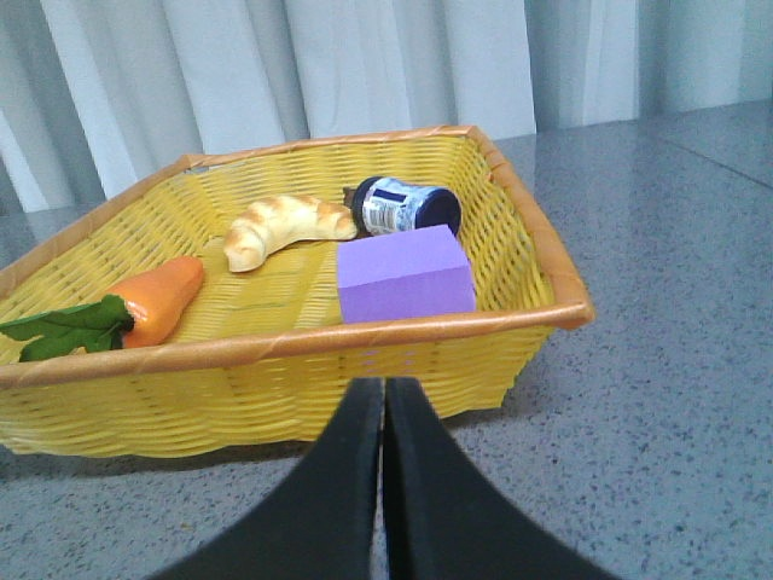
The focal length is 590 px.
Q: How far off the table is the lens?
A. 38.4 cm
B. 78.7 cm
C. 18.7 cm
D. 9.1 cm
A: C
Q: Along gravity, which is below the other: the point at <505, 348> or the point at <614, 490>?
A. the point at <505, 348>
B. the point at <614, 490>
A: B
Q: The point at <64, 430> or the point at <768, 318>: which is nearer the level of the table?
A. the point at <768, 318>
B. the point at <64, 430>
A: A
